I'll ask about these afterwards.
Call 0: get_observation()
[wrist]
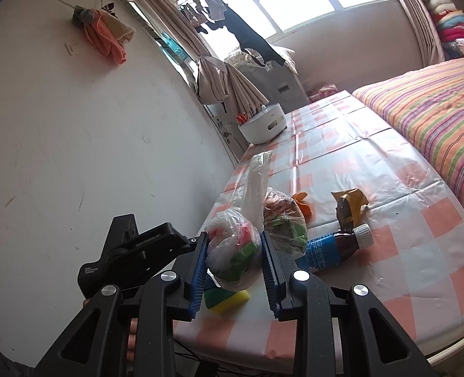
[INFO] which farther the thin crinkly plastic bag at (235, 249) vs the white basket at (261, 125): white basket
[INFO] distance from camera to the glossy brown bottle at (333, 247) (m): 0.207
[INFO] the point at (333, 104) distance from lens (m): 0.777
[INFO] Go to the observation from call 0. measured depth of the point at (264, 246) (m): 0.096
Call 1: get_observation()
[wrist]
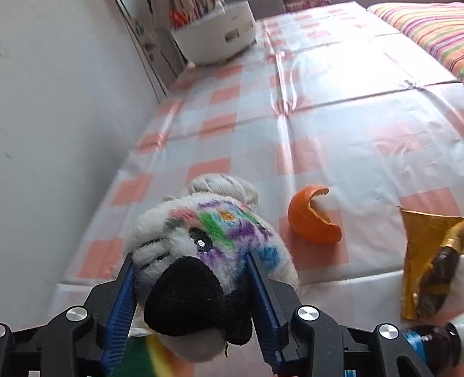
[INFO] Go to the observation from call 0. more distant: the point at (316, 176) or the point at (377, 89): point at (377, 89)
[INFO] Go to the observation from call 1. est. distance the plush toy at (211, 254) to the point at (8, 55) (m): 0.576
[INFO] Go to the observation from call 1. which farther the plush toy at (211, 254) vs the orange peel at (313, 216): orange peel
